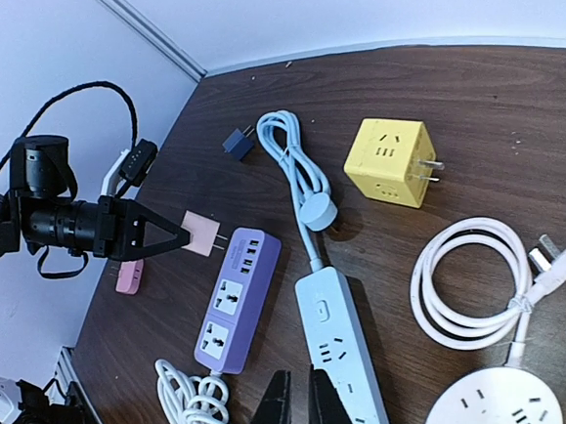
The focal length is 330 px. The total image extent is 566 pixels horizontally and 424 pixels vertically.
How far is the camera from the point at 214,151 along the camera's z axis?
0.531 meters

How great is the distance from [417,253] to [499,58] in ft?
0.819

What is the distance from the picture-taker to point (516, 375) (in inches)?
6.49

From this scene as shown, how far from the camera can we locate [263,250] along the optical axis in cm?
34.6

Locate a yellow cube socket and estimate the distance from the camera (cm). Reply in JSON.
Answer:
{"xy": [387, 162], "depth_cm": 26.1}

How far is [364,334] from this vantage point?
0.273 meters

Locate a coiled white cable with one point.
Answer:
(470, 283)

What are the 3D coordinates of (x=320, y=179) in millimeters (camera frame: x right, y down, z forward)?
(39, -35, 349)

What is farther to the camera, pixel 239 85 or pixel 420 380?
pixel 239 85

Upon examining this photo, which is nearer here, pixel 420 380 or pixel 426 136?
pixel 420 380

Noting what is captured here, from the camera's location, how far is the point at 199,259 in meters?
0.442

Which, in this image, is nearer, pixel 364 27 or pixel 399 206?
pixel 399 206

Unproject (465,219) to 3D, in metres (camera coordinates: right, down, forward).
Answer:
(0.160, 0.007, 0.260)

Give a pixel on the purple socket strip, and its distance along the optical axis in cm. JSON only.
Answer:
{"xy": [236, 303], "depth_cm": 33.1}

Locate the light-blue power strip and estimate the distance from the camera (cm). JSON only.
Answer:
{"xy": [338, 347], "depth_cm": 25.3}

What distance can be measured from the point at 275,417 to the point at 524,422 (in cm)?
20.1

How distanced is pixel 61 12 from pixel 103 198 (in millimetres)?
500

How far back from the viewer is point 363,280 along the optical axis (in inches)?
11.64

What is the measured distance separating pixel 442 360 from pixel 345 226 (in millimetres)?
162

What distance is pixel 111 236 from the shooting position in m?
0.314

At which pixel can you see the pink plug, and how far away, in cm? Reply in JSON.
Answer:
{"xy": [199, 233], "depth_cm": 37.9}

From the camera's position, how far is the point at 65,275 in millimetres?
579
